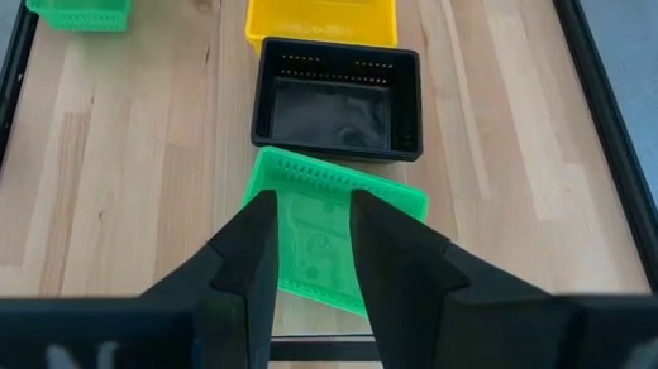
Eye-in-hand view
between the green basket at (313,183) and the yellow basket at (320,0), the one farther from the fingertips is the yellow basket.
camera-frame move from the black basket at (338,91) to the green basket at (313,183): 3.3 cm left, 9.7 cm down and 4.6 cm back
